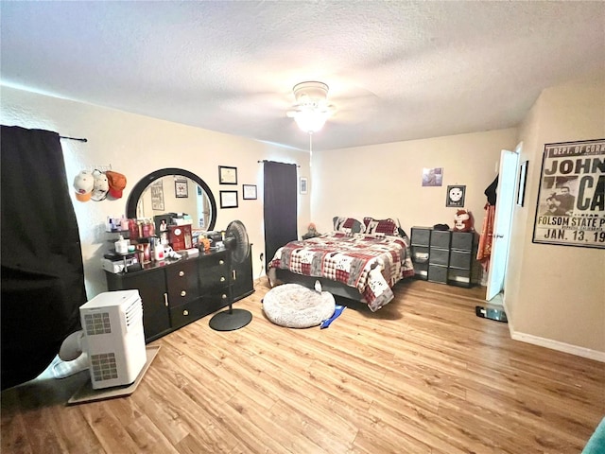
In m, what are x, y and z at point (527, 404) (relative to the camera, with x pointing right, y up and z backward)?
(1.50, -1.18, -1.67)

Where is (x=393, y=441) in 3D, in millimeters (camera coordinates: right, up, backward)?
(529, -1241, -1446)

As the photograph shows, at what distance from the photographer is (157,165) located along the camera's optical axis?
285 centimetres

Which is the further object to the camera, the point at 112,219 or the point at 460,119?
the point at 460,119

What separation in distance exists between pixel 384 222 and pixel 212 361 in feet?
11.1

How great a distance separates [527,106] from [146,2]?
323cm

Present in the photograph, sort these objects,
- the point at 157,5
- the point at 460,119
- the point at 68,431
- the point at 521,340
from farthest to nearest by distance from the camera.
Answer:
the point at 460,119 > the point at 521,340 > the point at 68,431 > the point at 157,5

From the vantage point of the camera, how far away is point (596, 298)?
204cm

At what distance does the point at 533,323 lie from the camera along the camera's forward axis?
229cm

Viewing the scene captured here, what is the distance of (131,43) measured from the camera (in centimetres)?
138

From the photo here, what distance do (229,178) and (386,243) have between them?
100 inches

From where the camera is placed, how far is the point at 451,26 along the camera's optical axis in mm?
1261

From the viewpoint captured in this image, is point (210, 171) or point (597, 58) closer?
point (597, 58)

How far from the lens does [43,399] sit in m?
1.77

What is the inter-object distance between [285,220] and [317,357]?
2.81 m

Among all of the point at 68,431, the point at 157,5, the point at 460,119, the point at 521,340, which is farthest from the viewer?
the point at 460,119

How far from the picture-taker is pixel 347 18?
1186mm

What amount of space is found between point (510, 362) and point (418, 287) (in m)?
1.67

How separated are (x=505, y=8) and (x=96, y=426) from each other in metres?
3.16

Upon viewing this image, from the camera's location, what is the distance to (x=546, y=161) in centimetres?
212

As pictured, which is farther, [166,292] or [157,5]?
[166,292]

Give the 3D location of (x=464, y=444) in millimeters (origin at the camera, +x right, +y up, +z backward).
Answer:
(922, -1234, -1419)

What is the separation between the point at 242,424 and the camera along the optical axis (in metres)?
1.57
